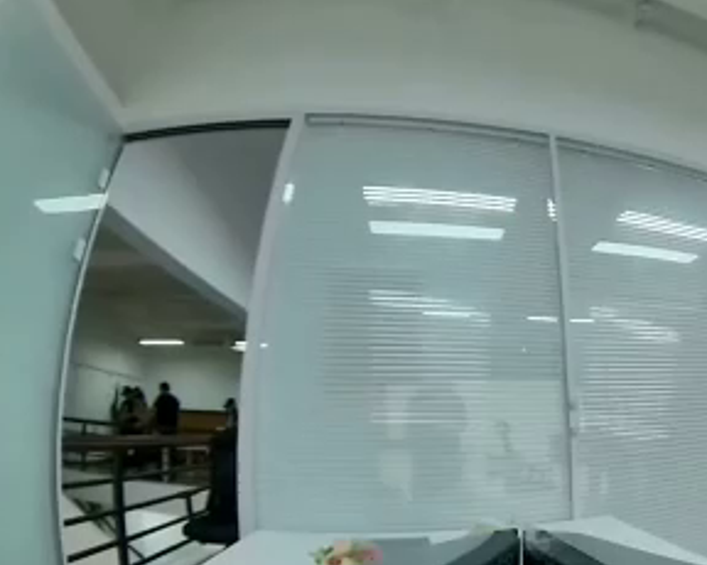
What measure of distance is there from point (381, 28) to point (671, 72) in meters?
1.751

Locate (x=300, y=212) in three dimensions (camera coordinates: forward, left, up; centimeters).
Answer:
(153.4, 20.7, 26.9)

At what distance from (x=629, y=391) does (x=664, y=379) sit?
0.578ft

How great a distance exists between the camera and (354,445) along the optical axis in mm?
1169

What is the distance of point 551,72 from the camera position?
1660 millimetres

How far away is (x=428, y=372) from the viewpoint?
1.215m

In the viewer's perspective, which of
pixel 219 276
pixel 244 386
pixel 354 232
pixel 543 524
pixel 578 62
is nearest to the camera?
pixel 543 524

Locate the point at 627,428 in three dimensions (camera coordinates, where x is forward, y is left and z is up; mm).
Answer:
(985, -937, -516)

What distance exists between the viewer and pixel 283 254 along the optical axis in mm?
1474

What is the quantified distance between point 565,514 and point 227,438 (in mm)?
2340

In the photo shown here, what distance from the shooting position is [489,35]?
1.801 meters

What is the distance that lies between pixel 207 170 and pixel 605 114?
2.079m

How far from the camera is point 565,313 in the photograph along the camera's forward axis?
1192mm

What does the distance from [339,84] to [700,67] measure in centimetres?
232.5

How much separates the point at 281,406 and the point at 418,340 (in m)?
0.514

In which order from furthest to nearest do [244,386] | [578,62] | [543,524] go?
[578,62]
[244,386]
[543,524]

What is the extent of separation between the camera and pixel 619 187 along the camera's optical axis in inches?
53.82

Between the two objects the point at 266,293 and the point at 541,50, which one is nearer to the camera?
the point at 266,293

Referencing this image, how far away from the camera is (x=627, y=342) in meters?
1.102

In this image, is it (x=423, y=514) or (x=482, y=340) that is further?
(x=482, y=340)

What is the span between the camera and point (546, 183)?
1.427 m

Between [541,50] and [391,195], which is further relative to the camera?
[541,50]

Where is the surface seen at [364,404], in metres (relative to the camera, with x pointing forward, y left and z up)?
(1.214, -0.022, -0.396)
